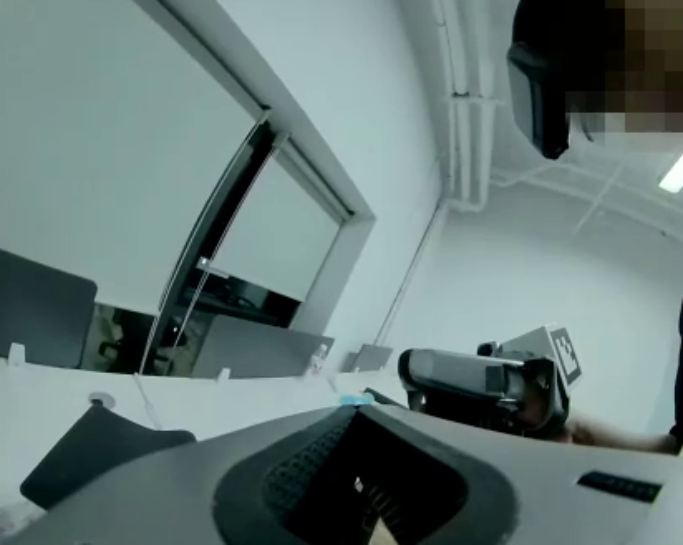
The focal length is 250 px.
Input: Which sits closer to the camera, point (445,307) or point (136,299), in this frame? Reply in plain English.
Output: The closer one is point (136,299).
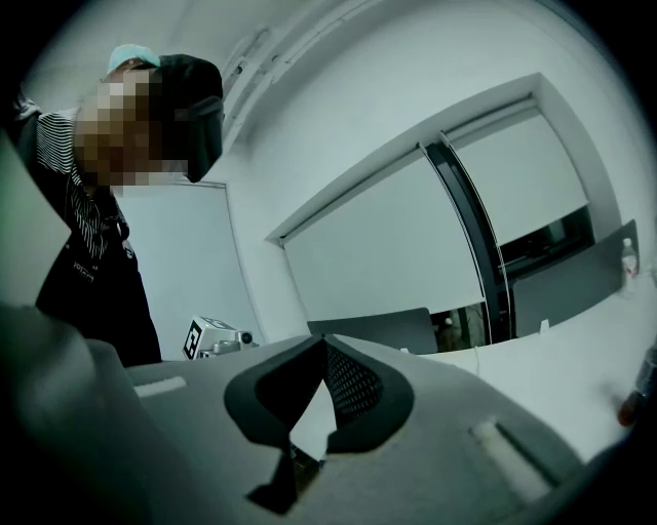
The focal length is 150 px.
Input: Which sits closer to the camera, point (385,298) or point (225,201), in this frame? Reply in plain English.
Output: The closer one is point (385,298).
